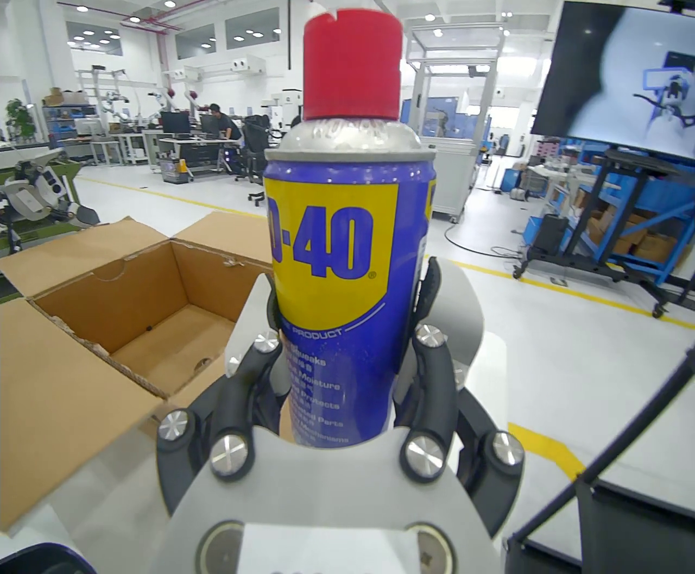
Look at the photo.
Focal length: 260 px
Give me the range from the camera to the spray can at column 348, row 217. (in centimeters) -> 7.5 centimeters
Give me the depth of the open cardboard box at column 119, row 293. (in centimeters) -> 42.6 centimeters
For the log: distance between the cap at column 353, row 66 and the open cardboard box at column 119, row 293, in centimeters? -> 52.6 centimeters
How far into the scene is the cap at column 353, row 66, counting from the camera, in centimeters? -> 7.0 centimeters
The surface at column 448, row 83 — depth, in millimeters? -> 3199 millimeters
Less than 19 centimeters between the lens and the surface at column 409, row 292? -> yes
